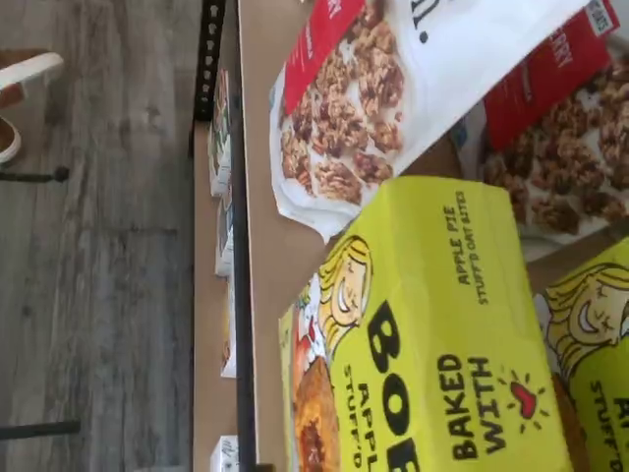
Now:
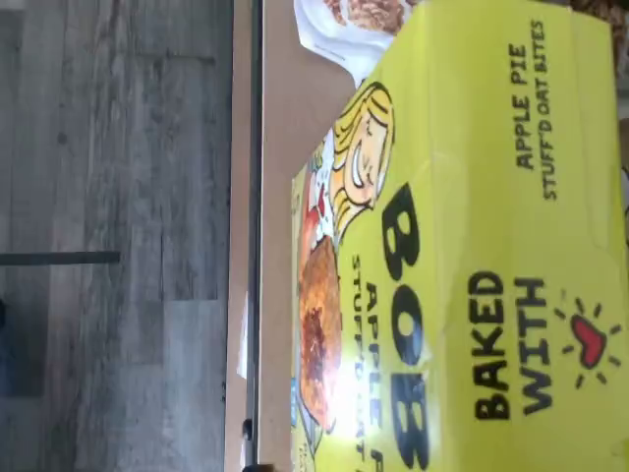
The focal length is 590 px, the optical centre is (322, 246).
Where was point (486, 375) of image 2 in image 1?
[458, 427]
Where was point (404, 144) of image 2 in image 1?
[380, 273]
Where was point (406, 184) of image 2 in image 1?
[385, 301]
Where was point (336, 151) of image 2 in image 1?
[322, 289]
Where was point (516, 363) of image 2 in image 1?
[477, 417]
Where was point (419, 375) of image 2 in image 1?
[409, 439]
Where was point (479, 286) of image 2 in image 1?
[444, 365]
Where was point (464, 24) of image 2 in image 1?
[413, 195]
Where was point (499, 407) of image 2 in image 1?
[469, 449]
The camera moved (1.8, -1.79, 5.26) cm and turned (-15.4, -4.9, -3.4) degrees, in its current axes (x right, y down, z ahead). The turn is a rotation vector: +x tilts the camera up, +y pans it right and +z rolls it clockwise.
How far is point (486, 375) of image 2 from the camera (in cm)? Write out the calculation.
In image 1: (458, 427)
Lens distortion: small
With the camera's turn undone = (458, 427) rotated by (15.4, 4.9, 3.4) degrees = (499, 274)
Shift in y = 274 − 375 = -101 px
Pixels from centre = 274 − 246 = 28 px
Depth = (focal length × move down − pixels from centre × move ahead) ÷ shift = (590 × (-1.79) − 28 × 5.26) ÷ (-101) = (-1056.1 − 147.28) ÷ (-101) = -1203.38 ÷ (-101) = 11.9 cm
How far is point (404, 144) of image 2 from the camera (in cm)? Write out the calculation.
In image 1: (380, 273)
Lens distortion: small
With the camera's turn undone = (380, 273) rotated by (15.4, 4.9, 3.4) degrees = (437, 117)
Shift in x = 437 − 404 = 33 px
Pixels from centre = 437 − 322 = 115 px
Depth = (focal length × move right − pixels from centre × move ahead) ÷ shift = (590 × 1.8 − 115 × 5.26) ÷ 33 = (1062 − 604.9) ÷ 33 = 457.1 ÷ 33 = 13.9 cm
